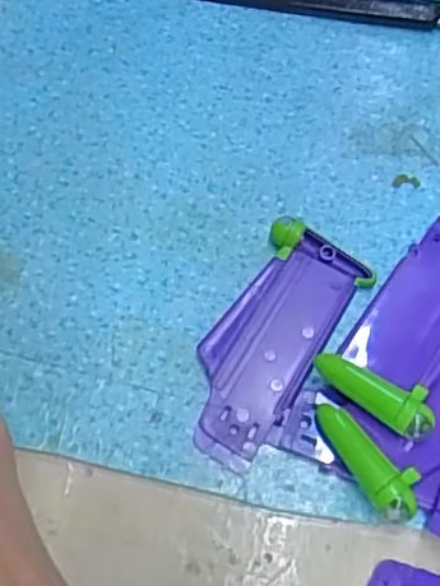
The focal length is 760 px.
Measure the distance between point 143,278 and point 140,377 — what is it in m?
0.038

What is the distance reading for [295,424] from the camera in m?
0.272

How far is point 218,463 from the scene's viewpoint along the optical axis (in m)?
0.269

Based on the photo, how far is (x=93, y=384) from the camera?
28.0cm

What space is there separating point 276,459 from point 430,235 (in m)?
0.107

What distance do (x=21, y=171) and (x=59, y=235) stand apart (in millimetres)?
35

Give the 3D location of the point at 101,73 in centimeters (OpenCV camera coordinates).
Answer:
(-5.3, -9.8, 33.1)

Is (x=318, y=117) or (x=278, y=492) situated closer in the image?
(x=278, y=492)

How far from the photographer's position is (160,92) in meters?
0.328

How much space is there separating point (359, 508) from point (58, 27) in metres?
0.241

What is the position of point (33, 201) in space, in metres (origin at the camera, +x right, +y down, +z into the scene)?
(-0.074, -0.037, 0.305)

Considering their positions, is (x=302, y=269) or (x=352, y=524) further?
(x=302, y=269)

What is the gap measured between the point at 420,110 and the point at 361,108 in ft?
0.086

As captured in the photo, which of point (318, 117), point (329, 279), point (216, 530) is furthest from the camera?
point (318, 117)

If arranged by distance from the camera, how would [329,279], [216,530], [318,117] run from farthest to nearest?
1. [318,117]
2. [329,279]
3. [216,530]

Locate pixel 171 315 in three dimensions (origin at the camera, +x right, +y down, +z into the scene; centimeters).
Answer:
(-1.8, 0.8, 29.0)

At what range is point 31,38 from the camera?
0.337 m

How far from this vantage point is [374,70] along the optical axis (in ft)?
1.093

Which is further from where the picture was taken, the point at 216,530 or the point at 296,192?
the point at 296,192

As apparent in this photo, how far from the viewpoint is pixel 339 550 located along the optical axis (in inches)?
10.29

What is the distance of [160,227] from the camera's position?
0.304 m

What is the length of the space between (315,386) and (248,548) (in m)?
0.057

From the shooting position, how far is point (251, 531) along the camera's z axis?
263 mm
